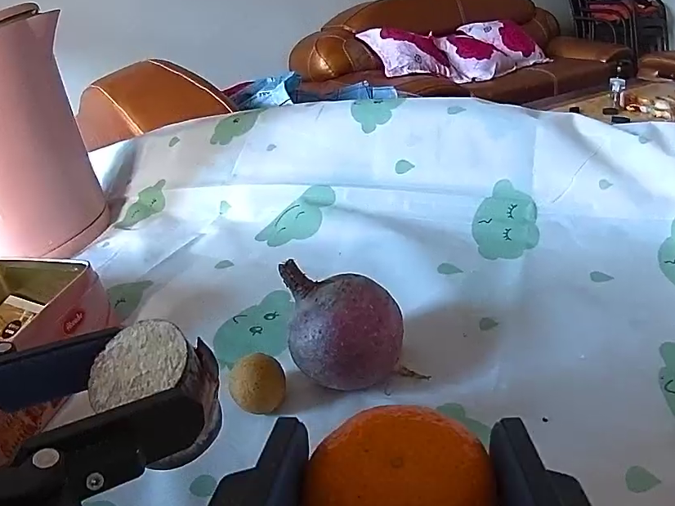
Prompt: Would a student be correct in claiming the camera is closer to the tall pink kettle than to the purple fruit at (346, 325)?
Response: no

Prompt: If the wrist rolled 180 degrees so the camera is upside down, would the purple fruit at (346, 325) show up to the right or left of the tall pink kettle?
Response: left

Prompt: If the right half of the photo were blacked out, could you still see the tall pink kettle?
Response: yes

